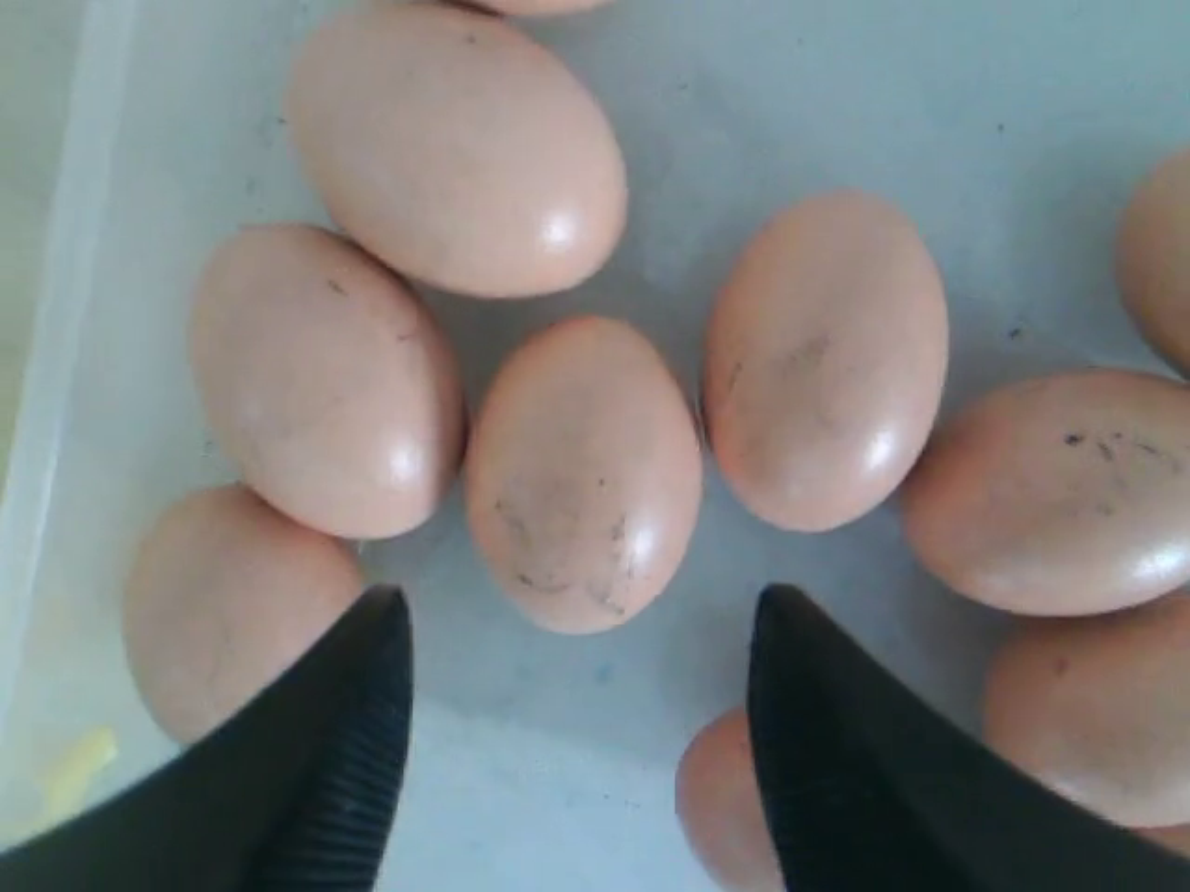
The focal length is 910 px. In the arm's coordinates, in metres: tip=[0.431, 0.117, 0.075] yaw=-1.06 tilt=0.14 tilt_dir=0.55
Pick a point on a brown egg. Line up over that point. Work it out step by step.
Brown egg: pixel (584, 463)
Going straight down, the gripper lands at: (587, 563)
Offset right in the picture ≈ -0.001 m
Offset up in the picture ≈ 0.017 m
Picture right, in the arm's axes = (cos(yaw), sin(yaw)) = (cos(-1.06), sin(-1.06)) = (0.489, -0.872)
Picture up, in the arm's axes = (-sin(yaw), cos(yaw)) = (0.872, 0.489)
Move = offset right · picture right + offset up · picture up = -0.001 · (0.489, -0.872) + 0.017 · (0.872, 0.489) = (0.014, 0.009) m
Goal = tip + move = (0.431, 0.117) + (0.014, 0.009) = (0.445, 0.126) m
Distance to move = √(0.014² + 0.009²) = 0.017 m
Already lined up (within 0.02 m)? 0.017 < 0.02, so yes
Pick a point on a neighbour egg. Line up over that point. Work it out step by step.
Neighbour egg: pixel (1047, 500)
Going straight down, the gripper lands at: (587, 563)
Offset right in the picture ≈ 0.074 m
Offset up in the picture ≈ 0.012 m
Picture right, in the arm's axes = (cos(yaw), sin(yaw)) = (cos(-1.06), sin(-1.06)) = (0.489, -0.872)
Picture up, in the arm's axes = (-sin(yaw), cos(yaw)) = (0.872, 0.489)
Move = offset right · picture right + offset up · picture up = 0.074 · (0.489, -0.872) + 0.012 · (0.872, 0.489) = (0.047, -0.059) m
Goal = tip + move = (0.431, 0.117) + (0.047, -0.059) = (0.478, 0.058) m
Distance to move = √(0.047² + (-0.059)²) = 0.075 m
Already lined up (within 0.02 m)? 0.075 ≥ 0.02, so no
